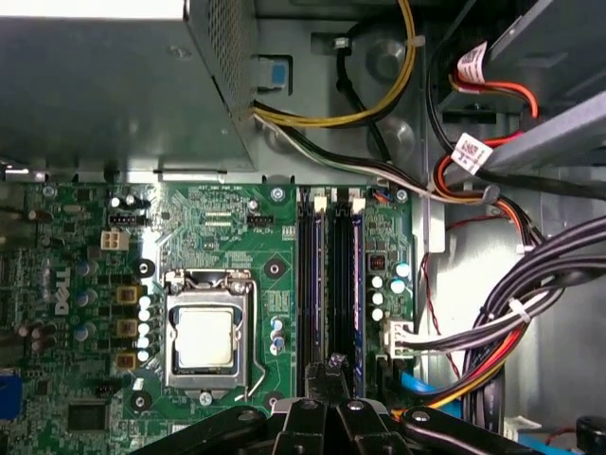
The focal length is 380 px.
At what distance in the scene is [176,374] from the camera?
208 mm

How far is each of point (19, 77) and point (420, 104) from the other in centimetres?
20.7

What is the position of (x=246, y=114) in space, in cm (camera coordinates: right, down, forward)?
(-2.8, -5.7, 18.3)

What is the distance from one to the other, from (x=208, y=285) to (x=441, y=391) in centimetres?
13.2

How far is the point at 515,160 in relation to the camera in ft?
0.467

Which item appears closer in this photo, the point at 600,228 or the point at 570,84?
the point at 600,228

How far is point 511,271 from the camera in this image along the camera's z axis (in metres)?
0.173

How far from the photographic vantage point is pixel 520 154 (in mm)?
136

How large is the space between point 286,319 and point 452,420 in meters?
0.126

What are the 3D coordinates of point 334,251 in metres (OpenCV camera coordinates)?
(0.018, 0.011, 0.214)

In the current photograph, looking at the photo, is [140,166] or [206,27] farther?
[140,166]

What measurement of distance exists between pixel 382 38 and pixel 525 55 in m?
0.100

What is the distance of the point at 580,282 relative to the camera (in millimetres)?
158

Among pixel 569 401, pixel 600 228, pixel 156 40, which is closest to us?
pixel 156 40

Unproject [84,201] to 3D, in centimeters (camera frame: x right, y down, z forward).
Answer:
(-12.8, -1.8, 21.8)

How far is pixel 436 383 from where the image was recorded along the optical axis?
0.225 m

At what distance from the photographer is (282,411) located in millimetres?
108

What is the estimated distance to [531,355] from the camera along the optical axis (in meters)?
0.236

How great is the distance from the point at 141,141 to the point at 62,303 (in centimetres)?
11.4

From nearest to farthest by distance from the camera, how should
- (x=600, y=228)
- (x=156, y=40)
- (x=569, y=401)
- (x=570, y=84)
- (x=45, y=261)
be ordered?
(x=156, y=40)
(x=600, y=228)
(x=570, y=84)
(x=45, y=261)
(x=569, y=401)

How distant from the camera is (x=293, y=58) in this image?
0.237 metres

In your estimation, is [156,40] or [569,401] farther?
[569,401]

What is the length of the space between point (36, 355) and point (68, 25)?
201 mm
